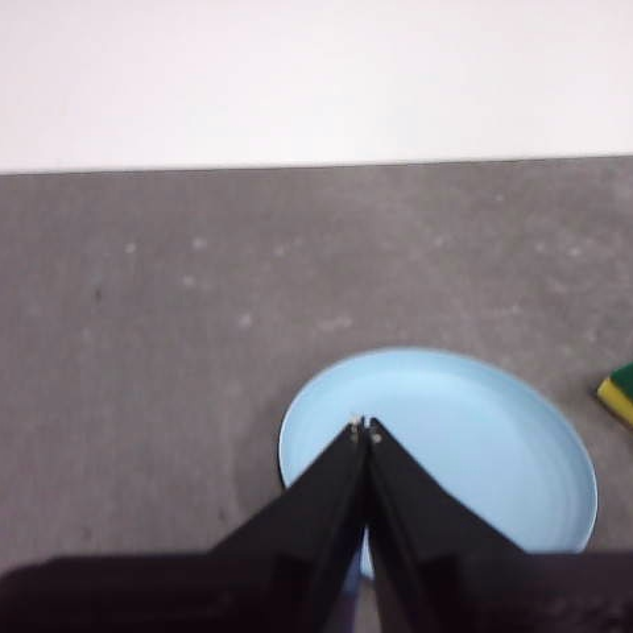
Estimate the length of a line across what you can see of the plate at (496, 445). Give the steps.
Physical span ≈ 20.2 cm
Edge pixels: (294, 399), (594, 480)
Span in pixels = √((594 - 294)² + (480 - 399)²) = 311 px
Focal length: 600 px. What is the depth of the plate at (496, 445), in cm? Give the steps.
Depth = focal length × physical span / span in pixels = 600 × 20.2 / 311 = 39.0 cm
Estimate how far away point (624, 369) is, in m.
0.460
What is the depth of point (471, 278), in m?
0.617
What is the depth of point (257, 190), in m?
0.736
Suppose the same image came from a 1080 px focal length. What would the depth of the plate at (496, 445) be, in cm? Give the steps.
Depth = focal length × physical span / span in pixels = 1080 × 20.2 / 311 = 70.1 cm
